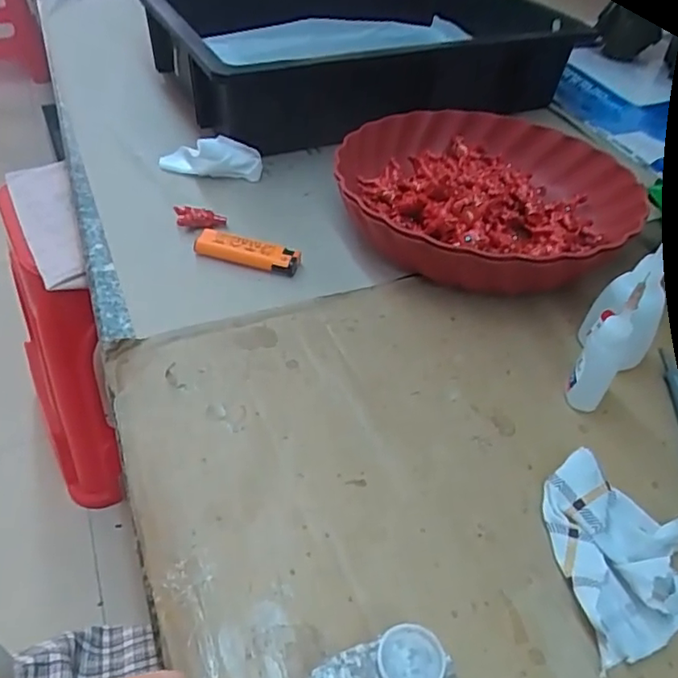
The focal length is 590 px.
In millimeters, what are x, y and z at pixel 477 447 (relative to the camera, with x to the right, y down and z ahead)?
(81, 64, 348)

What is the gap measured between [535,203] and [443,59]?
0.22 meters

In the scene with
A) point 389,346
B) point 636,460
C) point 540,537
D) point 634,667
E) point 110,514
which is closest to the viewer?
point 634,667

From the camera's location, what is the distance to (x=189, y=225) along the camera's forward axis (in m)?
0.49

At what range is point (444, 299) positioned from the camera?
17.34 inches

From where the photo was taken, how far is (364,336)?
41.1 centimetres

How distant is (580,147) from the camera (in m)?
0.55

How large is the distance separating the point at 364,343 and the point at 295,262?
93 mm

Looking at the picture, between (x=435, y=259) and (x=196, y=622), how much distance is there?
0.27 m

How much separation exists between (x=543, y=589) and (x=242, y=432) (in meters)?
0.18

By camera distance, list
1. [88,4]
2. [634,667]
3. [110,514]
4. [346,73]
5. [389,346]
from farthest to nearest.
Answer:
[110,514], [88,4], [346,73], [389,346], [634,667]

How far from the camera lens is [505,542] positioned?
0.31 metres

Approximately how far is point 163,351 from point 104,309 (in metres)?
0.07

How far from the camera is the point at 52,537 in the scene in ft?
3.77

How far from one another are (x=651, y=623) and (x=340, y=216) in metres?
0.37

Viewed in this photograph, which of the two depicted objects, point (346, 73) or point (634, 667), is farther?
point (346, 73)

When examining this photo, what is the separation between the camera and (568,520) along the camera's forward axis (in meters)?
0.31

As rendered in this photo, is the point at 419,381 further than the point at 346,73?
No

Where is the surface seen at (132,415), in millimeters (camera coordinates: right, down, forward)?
(-119, 44, 342)

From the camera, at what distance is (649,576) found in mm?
282

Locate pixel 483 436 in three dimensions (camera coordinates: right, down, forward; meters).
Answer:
(0.086, 0.058, 0.353)

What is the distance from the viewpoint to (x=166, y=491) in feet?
1.03

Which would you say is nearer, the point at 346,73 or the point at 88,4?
the point at 346,73
